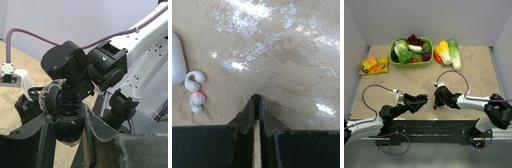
Q1. ok so the black charging case located at (68, 120) and the spot at pixel (147, 40), which one is further away from the camera in this shot
A1. the spot at pixel (147, 40)

Q2. ok so the spot at pixel (44, 136) and the spot at pixel (101, 110), which one is further away from the camera in this shot
A2. the spot at pixel (101, 110)

Q3. ok so the spot at pixel (3, 78) and the spot at pixel (81, 45), which one is further away from the camera in this shot
A3. the spot at pixel (81, 45)

Q4. ok so the spot at pixel (4, 112) and the spot at pixel (23, 83), which one is further away from the camera in this shot
A4. the spot at pixel (4, 112)

Q5. How much is the distance from the black charging case located at (68, 120) to the spot at pixel (101, 110)? In centimeters, please.
A5. approximately 53.1 centimeters

Q6. Q: distance between the spot at pixel (23, 83) and the spot at pixel (4, 112)? In centimeters, please.
A6. approximately 19.2 centimeters

